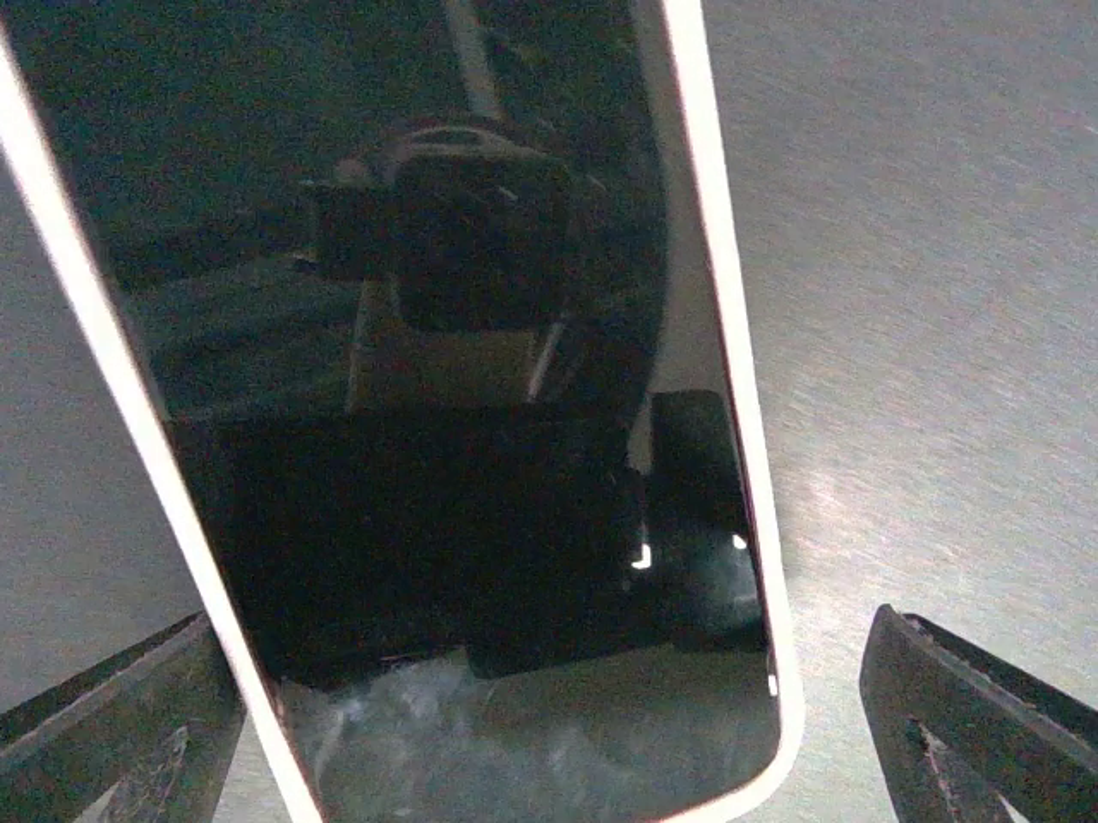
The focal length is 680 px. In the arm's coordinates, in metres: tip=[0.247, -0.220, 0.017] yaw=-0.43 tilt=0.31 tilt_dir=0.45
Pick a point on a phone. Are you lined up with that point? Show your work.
Phone: at (395, 258)
Going straight down, the gripper lands at: (549, 634)
Error right in the image ≈ -0.020 m
Error up in the image ≈ 0.053 m
Image right, in the arm's axes = (cos(yaw), sin(yaw)) = (cos(-0.43), sin(-0.43)) = (0.909, -0.417)
Image up, in the arm's axes = (-sin(yaw), cos(yaw)) = (0.417, 0.909)
Move = error right × image right + error up × image up = -0.020 × (0.909, -0.417) + 0.053 × (0.417, 0.909) = (0.004, 0.057) m
Goal = tip + move = (0.247, -0.220) + (0.004, 0.057) = (0.251, -0.163) m
Distance to move = √(0.004² + 0.057²) = 0.057 m
Lined up (within 0.02 m)? 0.057 ≥ 0.02, so no
